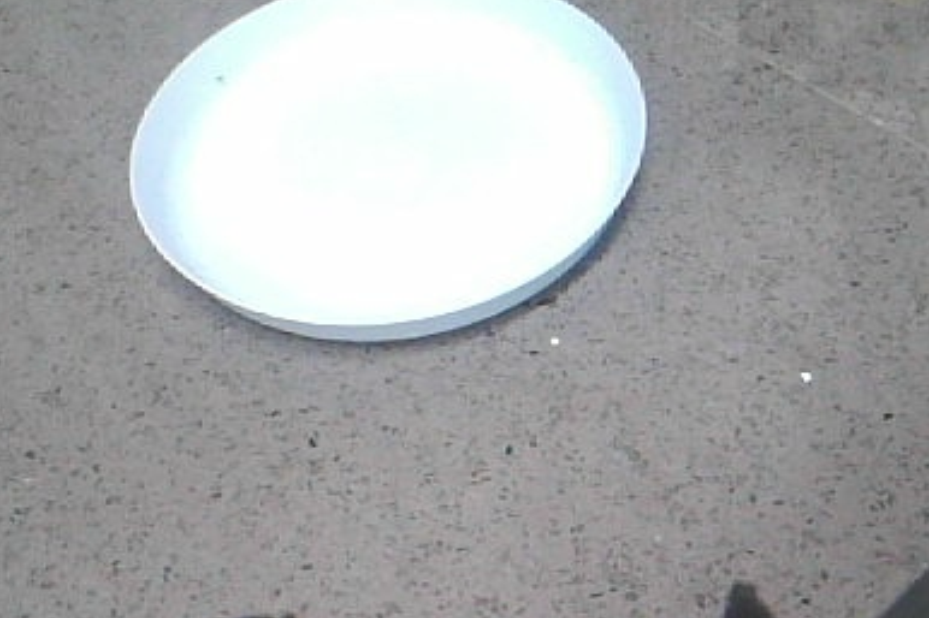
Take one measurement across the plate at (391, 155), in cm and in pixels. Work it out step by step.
Actual size ≈ 18.0 cm
Edge pixels: (133, 156), (641, 156)
Apparent size = 641 - 133 = 508 px
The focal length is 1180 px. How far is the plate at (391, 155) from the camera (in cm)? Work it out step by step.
Distance = focal length * actual size / apparent size = 1180 * 18.0 / 508 = 41.8 cm
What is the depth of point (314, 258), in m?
0.407
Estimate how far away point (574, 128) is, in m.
0.434
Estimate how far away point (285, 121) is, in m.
0.449
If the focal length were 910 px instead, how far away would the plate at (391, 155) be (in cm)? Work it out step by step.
Distance = focal length * actual size / apparent size = 910 * 18.0 / 508 = 32.2 cm
